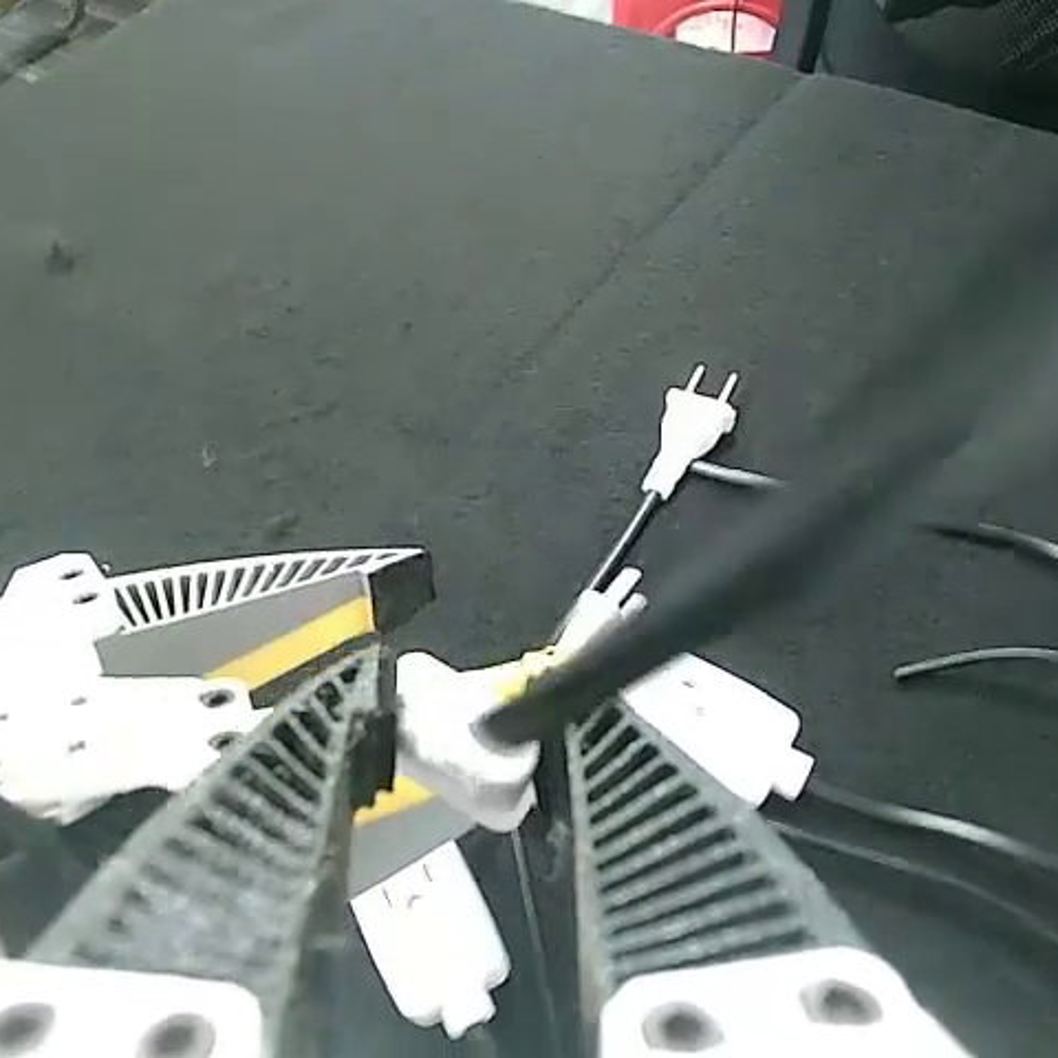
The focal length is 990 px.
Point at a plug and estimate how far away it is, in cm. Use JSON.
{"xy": [699, 419], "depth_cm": 33.5}
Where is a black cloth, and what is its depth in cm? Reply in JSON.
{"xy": [303, 274], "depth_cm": 40.2}
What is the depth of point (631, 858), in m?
0.094
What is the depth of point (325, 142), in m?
0.441
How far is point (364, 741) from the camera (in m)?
0.113
